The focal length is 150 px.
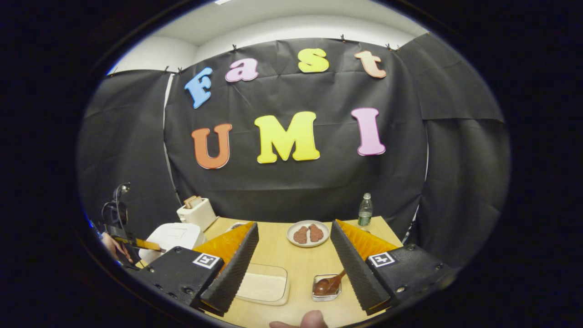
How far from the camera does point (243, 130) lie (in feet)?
2.649

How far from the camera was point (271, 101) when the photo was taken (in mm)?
781

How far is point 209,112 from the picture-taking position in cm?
79.0

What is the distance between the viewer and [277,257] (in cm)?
48.3

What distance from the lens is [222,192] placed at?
86.0 cm

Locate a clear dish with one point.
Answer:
[263,286]

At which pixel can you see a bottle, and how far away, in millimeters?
(364, 210), 539 millimeters

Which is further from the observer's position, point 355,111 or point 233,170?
point 233,170

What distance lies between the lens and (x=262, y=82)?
0.759 metres

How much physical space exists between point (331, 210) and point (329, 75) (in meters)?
0.940

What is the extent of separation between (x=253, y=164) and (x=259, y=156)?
0.217ft

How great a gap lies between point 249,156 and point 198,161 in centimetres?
38.3

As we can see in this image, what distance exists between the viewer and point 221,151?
0.832 m

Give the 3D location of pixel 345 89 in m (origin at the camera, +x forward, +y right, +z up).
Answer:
(0.719, 0.313, 0.528)

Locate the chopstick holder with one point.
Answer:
[326,288]

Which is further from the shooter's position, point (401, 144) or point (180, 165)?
point (180, 165)

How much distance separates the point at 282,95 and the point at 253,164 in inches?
19.44

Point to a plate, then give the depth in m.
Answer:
(308,233), 0.623 m

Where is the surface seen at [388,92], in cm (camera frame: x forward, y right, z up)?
(65.7, 60.5, 53.5)

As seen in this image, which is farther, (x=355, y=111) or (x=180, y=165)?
(x=180, y=165)

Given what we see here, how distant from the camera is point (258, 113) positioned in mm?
796
